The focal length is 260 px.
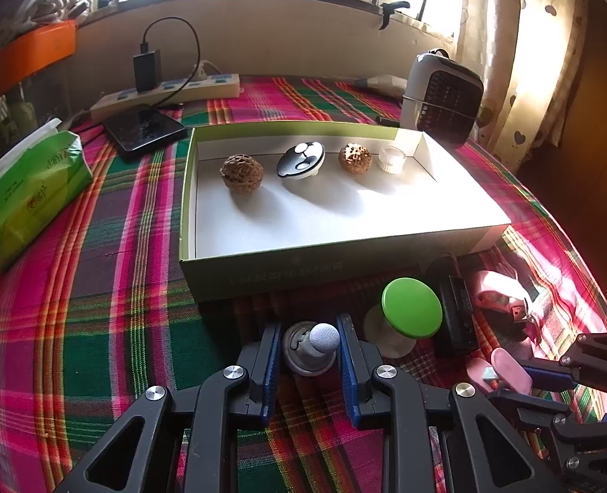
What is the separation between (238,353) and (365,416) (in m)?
0.074

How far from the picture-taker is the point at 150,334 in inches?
4.51

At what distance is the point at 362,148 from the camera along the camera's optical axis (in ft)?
0.719

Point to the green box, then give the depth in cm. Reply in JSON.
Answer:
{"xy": [266, 271], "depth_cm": 12.4}

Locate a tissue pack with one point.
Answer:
(28, 191)

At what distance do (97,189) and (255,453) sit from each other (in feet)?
0.786

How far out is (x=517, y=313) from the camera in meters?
0.141

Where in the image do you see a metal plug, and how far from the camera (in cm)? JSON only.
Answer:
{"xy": [484, 375], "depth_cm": 10.1}

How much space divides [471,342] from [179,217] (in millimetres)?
201

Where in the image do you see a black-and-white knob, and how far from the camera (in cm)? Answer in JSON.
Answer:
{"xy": [301, 161], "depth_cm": 20.1}

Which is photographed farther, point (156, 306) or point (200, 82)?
point (200, 82)

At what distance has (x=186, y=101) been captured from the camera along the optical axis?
32.4 cm

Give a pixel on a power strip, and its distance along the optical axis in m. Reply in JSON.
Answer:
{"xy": [168, 91], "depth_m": 0.305}

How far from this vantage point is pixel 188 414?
0.061 m

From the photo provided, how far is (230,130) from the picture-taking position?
203 mm

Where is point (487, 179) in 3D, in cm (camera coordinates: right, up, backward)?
(26.7, 10.1, -30.1)

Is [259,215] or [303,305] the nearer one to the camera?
[303,305]

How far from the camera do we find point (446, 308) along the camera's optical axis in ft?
0.416

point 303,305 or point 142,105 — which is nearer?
point 303,305

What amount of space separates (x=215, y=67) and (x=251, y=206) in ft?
1.283

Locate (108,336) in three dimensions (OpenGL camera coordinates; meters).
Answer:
(-0.108, -0.048, -0.107)

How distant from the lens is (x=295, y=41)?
42.8 centimetres

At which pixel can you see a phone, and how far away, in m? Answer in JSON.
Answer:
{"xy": [145, 126], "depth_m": 0.243}
